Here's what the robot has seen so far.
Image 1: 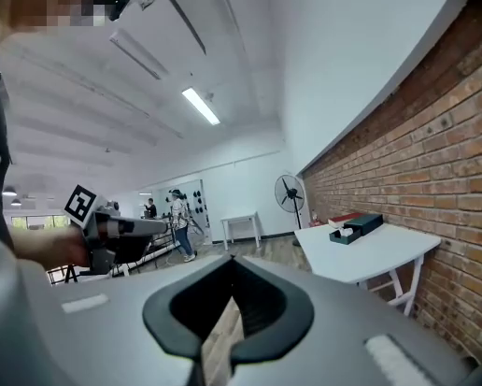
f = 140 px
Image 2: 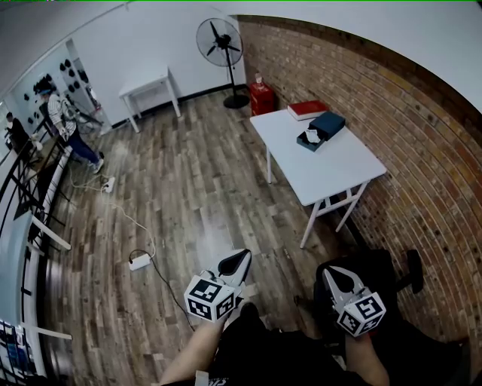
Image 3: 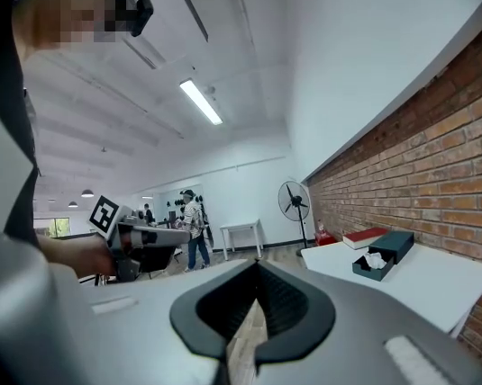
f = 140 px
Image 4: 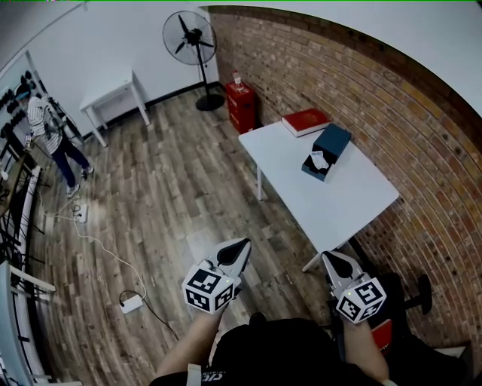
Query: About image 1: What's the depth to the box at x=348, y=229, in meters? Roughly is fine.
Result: 0.7 m
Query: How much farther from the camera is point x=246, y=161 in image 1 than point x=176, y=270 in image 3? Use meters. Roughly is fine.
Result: 1.0 m
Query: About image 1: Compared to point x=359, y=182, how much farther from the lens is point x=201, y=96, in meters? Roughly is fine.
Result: 1.1 m
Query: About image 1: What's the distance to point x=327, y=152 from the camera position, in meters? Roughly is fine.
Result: 1.5 m
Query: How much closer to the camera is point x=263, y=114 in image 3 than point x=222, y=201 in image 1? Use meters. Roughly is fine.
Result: 0.8 m
